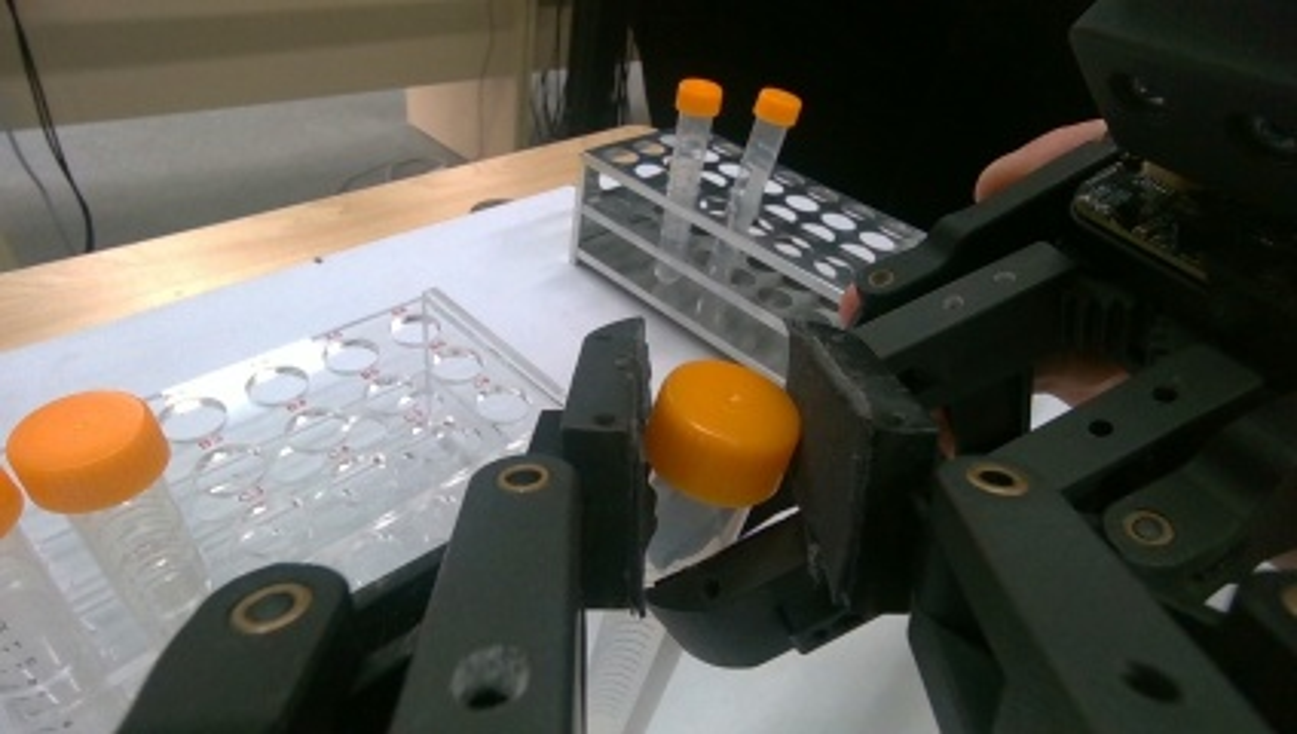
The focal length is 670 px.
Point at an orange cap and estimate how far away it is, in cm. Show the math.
Position in the image: (723, 432)
Edge pixels: (657, 405), (786, 461)
Apparent span = sqrt((786 - 657)^2 + (461 - 405)^2) = 141 px
True span ≈ 2.0 cm
Distance = focal length * true span / apparent span = 670 * 2.0 / 141 = 9.5 cm
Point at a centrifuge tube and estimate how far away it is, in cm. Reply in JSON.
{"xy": [87, 444], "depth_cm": 11.4}
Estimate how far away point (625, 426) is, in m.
0.078
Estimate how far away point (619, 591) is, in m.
0.084
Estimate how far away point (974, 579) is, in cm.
6.1
